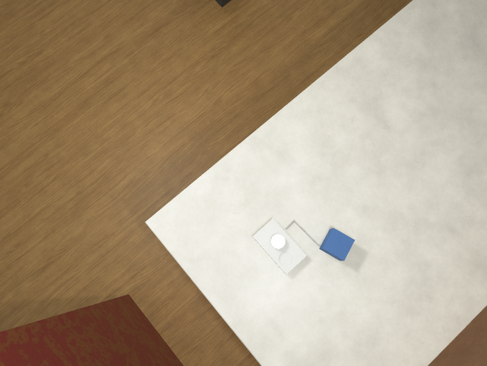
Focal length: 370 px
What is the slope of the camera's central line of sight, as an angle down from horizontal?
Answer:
78°
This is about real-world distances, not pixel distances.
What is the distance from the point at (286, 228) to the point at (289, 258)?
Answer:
6.0 centimetres
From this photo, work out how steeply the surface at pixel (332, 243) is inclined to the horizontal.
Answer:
0°
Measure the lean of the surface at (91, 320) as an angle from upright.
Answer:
0°
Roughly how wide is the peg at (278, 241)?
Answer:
2.8 centimetres
